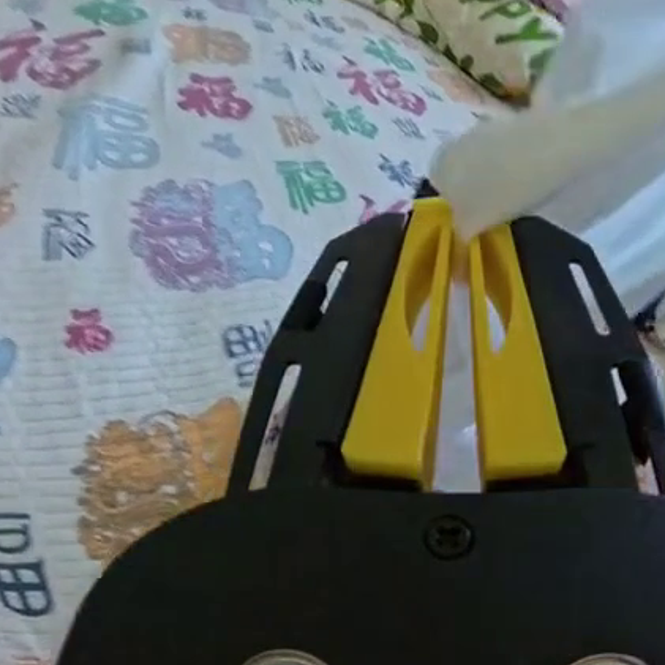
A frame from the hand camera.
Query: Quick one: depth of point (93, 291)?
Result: roughly 46.5 cm
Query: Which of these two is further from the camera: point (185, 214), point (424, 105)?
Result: point (424, 105)
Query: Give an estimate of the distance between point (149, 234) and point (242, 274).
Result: roughly 12.4 cm
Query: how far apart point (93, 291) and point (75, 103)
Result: roughly 32.0 cm
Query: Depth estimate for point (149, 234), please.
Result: roughly 52.5 cm
